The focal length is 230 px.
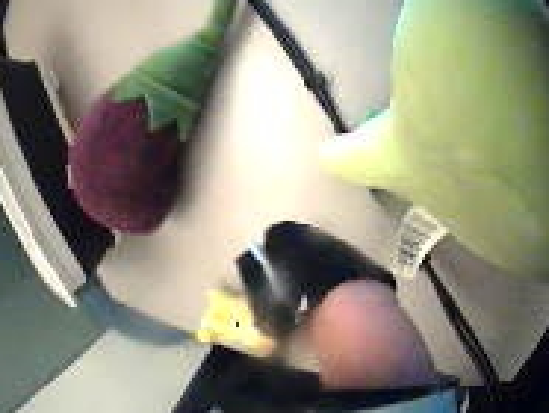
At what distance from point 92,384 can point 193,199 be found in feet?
4.96

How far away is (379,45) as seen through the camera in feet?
0.37

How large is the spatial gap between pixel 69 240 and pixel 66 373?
1.58 meters

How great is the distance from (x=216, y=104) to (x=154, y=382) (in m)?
1.39

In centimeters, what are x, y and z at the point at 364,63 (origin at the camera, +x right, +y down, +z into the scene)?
(5.7, -8.4, 12.2)

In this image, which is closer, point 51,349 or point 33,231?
point 33,231

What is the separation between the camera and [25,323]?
0.64 m

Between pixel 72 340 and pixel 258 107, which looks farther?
pixel 72 340

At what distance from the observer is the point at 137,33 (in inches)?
5.81

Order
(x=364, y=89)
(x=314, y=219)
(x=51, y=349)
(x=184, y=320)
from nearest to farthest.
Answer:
(x=364, y=89)
(x=314, y=219)
(x=184, y=320)
(x=51, y=349)

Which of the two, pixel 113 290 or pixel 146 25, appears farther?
pixel 113 290

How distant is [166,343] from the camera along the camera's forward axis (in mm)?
1011

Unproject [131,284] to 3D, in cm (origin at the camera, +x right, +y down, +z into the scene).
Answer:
(-27.5, 15.6, 37.4)

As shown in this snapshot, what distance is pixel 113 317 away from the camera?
99.5 cm

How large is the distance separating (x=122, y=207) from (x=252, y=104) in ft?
0.41

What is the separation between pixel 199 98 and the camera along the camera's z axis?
0.15 metres

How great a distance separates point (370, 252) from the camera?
0.18m

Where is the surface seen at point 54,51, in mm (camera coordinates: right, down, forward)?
(-282, -228, 179)

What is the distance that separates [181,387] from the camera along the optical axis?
35.00 inches

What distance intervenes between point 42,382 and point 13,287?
2.219ft

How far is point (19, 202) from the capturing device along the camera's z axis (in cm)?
13.4

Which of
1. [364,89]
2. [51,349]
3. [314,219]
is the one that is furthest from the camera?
[51,349]

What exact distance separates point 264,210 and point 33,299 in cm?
143.4
